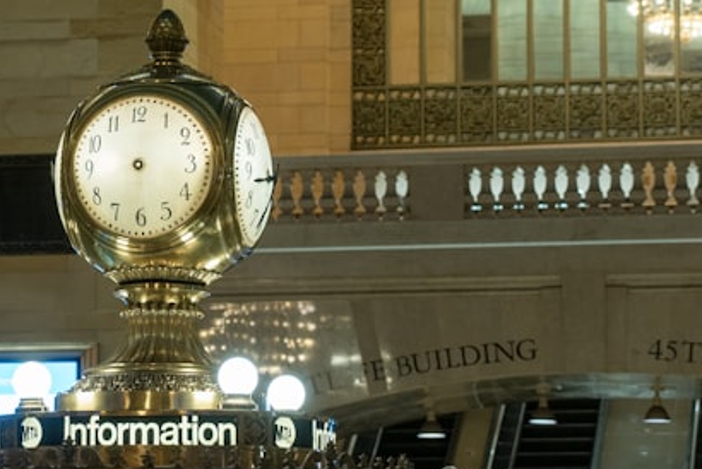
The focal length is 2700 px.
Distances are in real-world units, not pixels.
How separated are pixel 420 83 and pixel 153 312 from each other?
15.3 meters

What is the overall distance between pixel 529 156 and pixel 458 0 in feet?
18.7

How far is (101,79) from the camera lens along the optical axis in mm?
15943

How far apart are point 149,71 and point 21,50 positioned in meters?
8.83

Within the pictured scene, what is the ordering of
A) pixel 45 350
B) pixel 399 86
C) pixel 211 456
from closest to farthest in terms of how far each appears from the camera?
pixel 211 456 → pixel 45 350 → pixel 399 86

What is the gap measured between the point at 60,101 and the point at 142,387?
8934mm

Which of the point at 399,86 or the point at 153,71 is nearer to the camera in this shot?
the point at 153,71

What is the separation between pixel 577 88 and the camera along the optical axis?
72.5 feet

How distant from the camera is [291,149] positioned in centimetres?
2203

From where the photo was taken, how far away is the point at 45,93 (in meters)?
15.8

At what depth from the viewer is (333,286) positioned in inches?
652

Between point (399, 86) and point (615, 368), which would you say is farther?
point (399, 86)

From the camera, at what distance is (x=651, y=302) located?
16.4 metres

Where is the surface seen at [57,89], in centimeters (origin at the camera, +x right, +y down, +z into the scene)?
(-172, -85, 1580)

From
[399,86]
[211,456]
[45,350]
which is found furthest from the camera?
[399,86]

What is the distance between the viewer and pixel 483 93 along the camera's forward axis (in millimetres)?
22150

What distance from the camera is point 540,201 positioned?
55.0 feet

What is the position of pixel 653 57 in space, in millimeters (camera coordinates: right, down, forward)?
(2450, -1441, 22101)

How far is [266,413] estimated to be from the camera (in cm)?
697

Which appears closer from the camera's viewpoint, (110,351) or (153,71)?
(153,71)

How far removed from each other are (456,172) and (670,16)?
5.79m

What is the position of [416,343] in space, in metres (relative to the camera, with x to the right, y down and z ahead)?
(0.40, 0.66, 16.52)

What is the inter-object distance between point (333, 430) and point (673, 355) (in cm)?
920
